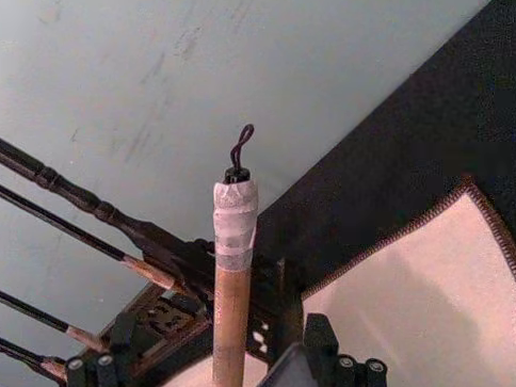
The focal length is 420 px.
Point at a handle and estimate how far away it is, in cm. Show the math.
Location: (231, 301)
Edges: (214, 294), (249, 295)
Size in pixels = √((249 − 214)² + (295 − 294)²) = 35 px
Physical size ≈ 1.3 cm
Depth = focal length × physical size / size in pixels = 420 × 1.3 / 35 = 15.6 cm
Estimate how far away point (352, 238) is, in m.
0.306
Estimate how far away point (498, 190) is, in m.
0.217
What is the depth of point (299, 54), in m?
0.357
